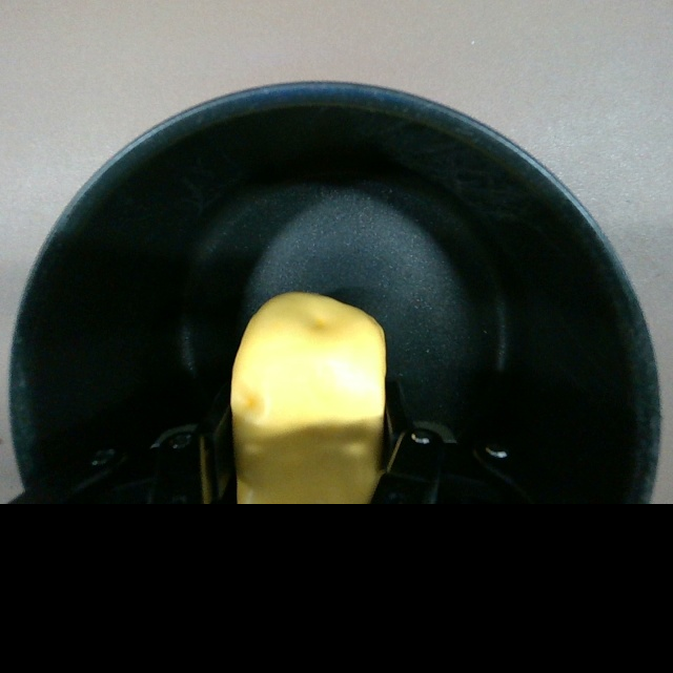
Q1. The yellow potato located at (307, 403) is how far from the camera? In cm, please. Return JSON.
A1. {"value_cm": 12.5}

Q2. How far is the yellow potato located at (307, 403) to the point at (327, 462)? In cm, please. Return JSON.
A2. {"value_cm": 1.9}

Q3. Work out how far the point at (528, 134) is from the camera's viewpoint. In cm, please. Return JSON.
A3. {"value_cm": 17.8}

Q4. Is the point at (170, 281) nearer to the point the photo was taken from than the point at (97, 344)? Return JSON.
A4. {"value": false}

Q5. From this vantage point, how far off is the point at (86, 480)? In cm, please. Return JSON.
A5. {"value_cm": 9.7}

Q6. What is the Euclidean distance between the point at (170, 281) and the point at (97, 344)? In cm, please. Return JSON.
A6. {"value_cm": 4.3}

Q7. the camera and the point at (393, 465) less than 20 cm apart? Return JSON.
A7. {"value": true}

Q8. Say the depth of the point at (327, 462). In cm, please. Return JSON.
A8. {"value_cm": 12.5}

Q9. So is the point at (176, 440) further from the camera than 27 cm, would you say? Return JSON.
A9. {"value": false}

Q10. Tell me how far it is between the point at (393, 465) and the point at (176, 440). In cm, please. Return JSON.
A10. {"value_cm": 6.1}

